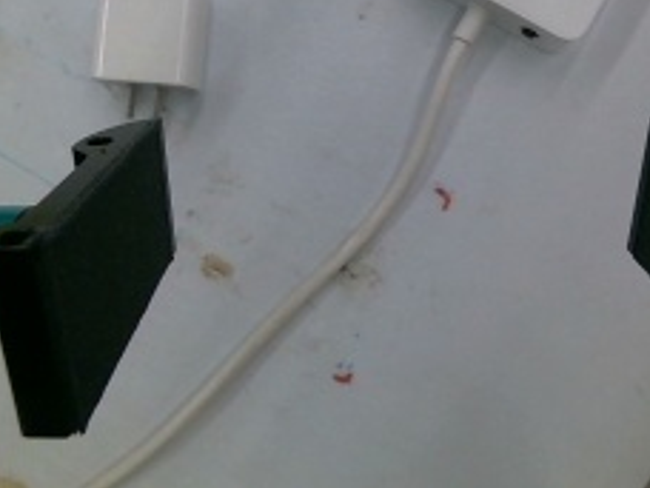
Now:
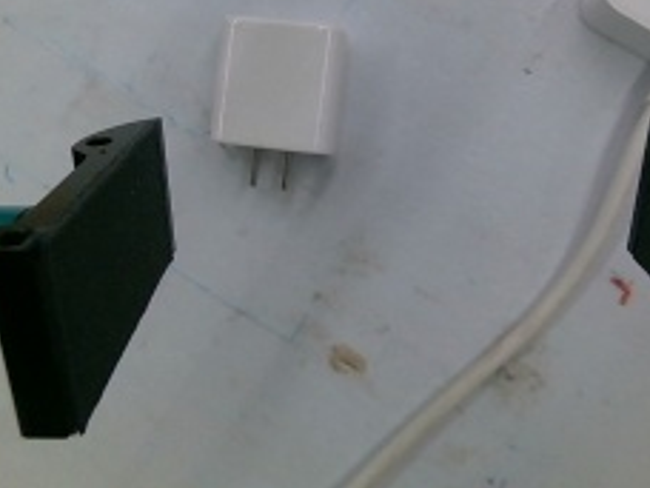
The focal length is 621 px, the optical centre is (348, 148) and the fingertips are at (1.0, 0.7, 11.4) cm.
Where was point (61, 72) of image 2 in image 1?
out of view
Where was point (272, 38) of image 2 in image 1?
out of view
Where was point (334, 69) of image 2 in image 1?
[197, 17]
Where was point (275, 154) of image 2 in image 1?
[149, 90]
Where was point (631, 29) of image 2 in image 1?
out of view
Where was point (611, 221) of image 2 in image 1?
[426, 138]
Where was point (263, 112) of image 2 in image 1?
[135, 53]
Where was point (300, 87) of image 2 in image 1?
[166, 31]
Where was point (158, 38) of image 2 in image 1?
out of view
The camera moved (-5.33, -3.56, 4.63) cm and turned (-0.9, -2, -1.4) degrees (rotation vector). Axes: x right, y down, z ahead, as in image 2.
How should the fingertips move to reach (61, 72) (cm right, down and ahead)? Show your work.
In image 1: out of view, so can't triangulate
Depth ~ 26.6 cm
Right of the camera = (x - centre x) * depth / focal length = (61 - 348) * 26.6 / 621 = -12.3 cm
Down from the camera = (y - centre y) * depth / focal length = (72 - 148) * 26.6 / 621 = -3.3 cm
From the fingertips = (right, down, depth) - fingertips = (-12.3, -3.3, 26.6) - (1.0, 0.7, 11.4) = (-13.3, -4.0, 15.2) cm
Between the fingers? no
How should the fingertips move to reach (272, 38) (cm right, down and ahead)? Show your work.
In image 1: out of view, so can't triangulate
Depth ~ 23.6 cm
Right of the camera = (x - centre x) * depth / focal length = (272 - 348) * 23.6 / 621 = -2.9 cm
Down from the camera = (y - centre y) * depth / focal length = (38 - 148) * 23.6 / 621 = -4.2 cm
From the fingertips = (right, down, depth) - fingertips = (-2.9, -4.2, 23.6) - (1.0, 0.7, 11.4) = (-3.9, -4.9, 12.2) cm
Between the fingers? no
